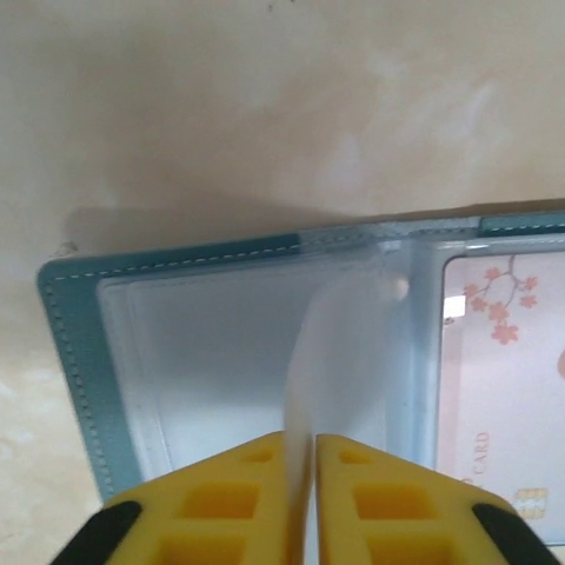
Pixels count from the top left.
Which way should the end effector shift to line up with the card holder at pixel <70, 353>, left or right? To center on the card holder at pixel <70, 353>, the arm must translate left.
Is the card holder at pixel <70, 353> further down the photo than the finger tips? No.
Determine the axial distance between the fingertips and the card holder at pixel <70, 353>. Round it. The approach depth from the fingertips to the card holder at pixel <70, 353> is about 3 centimetres.
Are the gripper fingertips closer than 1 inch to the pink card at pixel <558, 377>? No
